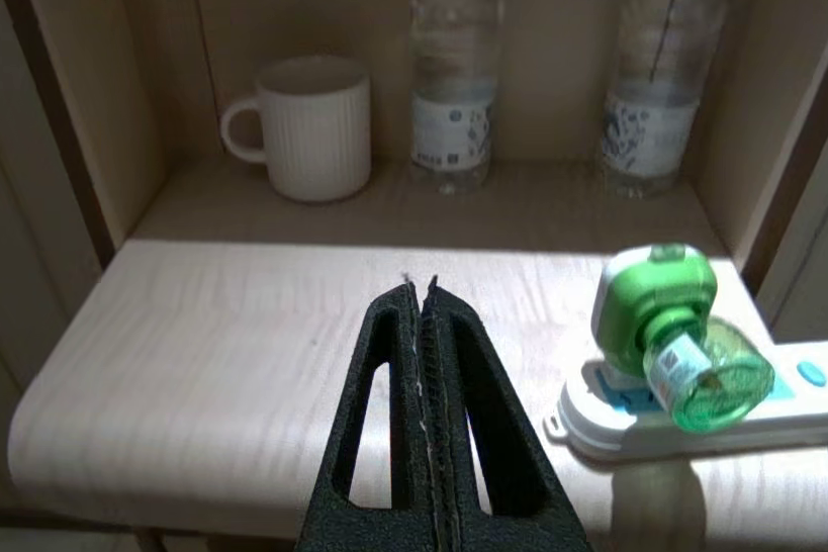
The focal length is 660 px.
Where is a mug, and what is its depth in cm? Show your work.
Pixel: (307, 102)
Endpoints: (294, 59), (296, 199)
Size in pixels = sqrt((296 - 294)**2 + (199 - 59)**2) = 140 px
Physical size ~ 10.3 cm
Depth = focal length * physical size / size in pixels = 660 * 10.3 / 140 = 48.6 cm
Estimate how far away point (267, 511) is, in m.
0.342
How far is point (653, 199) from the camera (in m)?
0.478
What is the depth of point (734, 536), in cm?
30.0
